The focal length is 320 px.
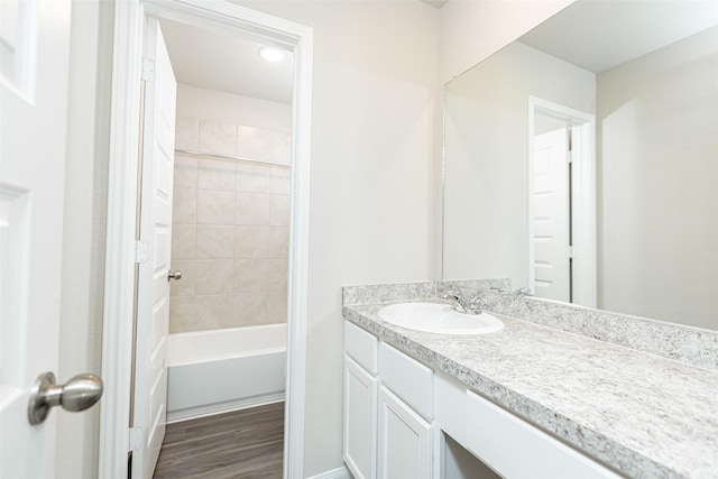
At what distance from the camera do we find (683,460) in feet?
1.57

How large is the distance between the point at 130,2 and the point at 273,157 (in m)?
1.82

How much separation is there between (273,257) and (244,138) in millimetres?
1109

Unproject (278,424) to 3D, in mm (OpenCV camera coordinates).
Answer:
(-514, 1187, 2068)

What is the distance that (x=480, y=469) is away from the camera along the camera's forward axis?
1.04 m

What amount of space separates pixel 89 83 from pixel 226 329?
94.2 inches

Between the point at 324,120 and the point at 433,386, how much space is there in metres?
1.21

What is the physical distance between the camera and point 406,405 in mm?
1076

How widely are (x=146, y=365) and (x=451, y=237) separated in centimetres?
156

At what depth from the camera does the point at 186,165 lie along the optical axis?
8.85 ft

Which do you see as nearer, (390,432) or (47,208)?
(47,208)

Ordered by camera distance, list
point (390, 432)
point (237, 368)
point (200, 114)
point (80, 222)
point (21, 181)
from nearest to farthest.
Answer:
point (21, 181)
point (80, 222)
point (390, 432)
point (237, 368)
point (200, 114)

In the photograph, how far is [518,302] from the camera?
1.36 m

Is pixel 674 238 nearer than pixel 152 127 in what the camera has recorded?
Yes

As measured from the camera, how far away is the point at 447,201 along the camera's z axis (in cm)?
175

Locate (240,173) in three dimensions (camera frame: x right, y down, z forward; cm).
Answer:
(-107, -60, 291)

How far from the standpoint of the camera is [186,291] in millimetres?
2691

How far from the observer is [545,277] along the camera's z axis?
1.29 m

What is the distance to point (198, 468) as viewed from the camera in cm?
165

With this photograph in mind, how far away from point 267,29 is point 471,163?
3.77ft

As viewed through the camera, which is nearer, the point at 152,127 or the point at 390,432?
the point at 390,432

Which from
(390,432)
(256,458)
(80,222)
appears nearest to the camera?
(80,222)

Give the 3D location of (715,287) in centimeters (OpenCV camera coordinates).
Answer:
(93, 13, 84)
